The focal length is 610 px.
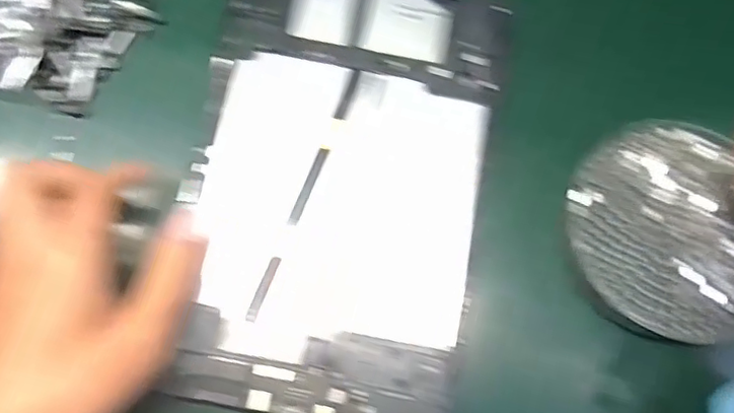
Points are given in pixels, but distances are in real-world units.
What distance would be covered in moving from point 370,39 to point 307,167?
81 mm

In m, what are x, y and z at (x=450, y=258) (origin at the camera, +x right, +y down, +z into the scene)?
(0.042, 0.026, 0.313)

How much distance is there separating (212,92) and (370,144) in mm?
89

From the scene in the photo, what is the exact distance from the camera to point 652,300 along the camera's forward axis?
1.066ft

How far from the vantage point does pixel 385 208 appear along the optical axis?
321mm

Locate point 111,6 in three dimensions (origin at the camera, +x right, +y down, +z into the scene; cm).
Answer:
(-14.9, -11.6, 34.7)

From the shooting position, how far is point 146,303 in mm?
261

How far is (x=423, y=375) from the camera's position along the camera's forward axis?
29.4 cm

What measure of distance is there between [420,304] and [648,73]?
17.81 inches

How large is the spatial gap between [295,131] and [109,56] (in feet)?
0.401

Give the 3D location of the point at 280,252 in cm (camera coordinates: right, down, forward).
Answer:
(-4.4, 2.3, 30.6)

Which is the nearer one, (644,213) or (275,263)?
(275,263)

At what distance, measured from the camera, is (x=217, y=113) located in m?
0.321

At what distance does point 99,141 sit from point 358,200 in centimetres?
15.3

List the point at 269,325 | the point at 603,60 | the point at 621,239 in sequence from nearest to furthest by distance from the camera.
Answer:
the point at 269,325 < the point at 621,239 < the point at 603,60

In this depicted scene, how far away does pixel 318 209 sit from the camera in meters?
0.315

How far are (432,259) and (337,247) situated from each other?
1.94 inches

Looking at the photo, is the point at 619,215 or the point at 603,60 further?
the point at 603,60

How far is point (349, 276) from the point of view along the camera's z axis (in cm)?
31.1

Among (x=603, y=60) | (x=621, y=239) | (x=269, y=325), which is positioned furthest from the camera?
(x=603, y=60)

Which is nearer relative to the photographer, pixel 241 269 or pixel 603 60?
pixel 241 269

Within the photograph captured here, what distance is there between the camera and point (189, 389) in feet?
0.931

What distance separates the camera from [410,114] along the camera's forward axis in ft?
1.080
